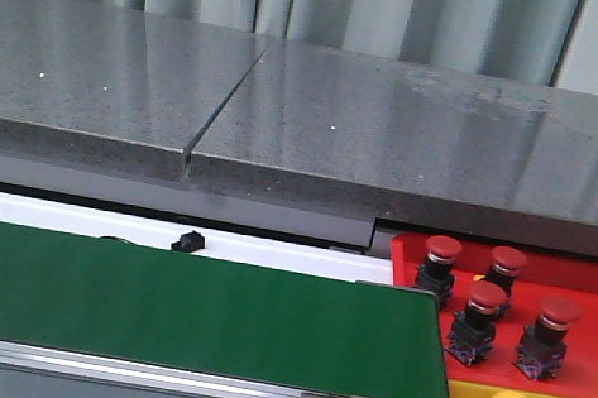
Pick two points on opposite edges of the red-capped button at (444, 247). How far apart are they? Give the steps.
True span ≈ 3.6 cm
Opposite edges: (426, 240), (459, 253)
Span in pixels = √((459 − 426)² + (253 − 240)²) = 35 px
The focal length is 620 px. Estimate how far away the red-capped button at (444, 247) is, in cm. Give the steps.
Distance from the camera = focal length × true span ÷ span in pixels = 620 × 3.6 ÷ 35 = 63.8 cm
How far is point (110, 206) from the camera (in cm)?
75.1
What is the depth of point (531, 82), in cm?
127.1
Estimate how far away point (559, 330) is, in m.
0.57
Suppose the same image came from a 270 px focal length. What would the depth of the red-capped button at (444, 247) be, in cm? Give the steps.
Distance from the camera = focal length × true span ÷ span in pixels = 270 × 3.6 ÷ 35 = 27.8 cm
